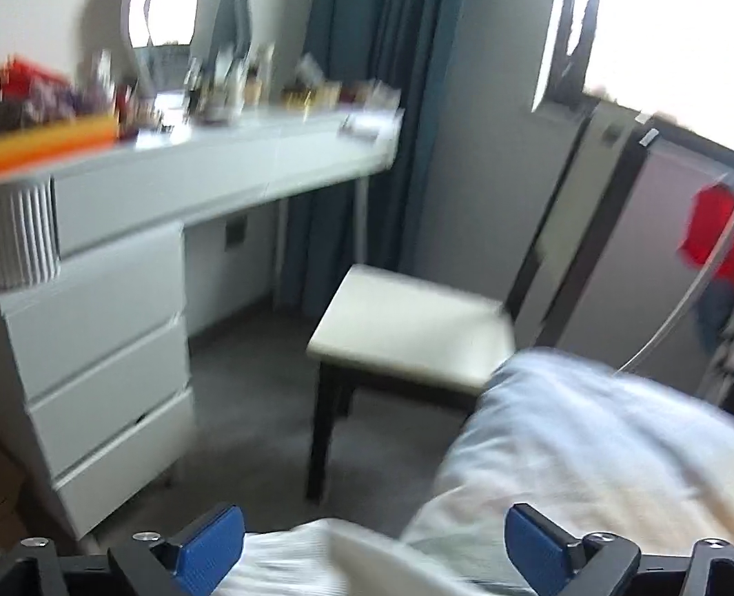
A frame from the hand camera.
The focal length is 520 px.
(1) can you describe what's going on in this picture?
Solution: it's a slightly blurry view of a bedroom, with a white dressing table on the left that's cluttered with bottles and other small items. a chair with a pale seat and dark legs stands in the middle, near a blue-grey curtain and a bright window. pale bedding fills the lower right, and two blue-padded gripper fingers show at the bottom edge.
(2) How far away from the viewer does the white-seated chair @ x=413, y=335 sit?
Solution: 995 millimetres
(3) Tell me how far into the scene the bed @ x=613, y=432 sits, measured from the camera.
Solution: 401 millimetres
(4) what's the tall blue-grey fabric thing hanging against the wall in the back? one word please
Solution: curtain
(5) Judging from the image, how far is the bed @ x=613, y=432 from the white-seated chair @ x=413, y=335?
Solution: 608 millimetres
(6) What distance separates pixel x=566, y=311 from pixel x=262, y=93?
Solution: 967 millimetres
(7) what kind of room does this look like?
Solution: a bedroom
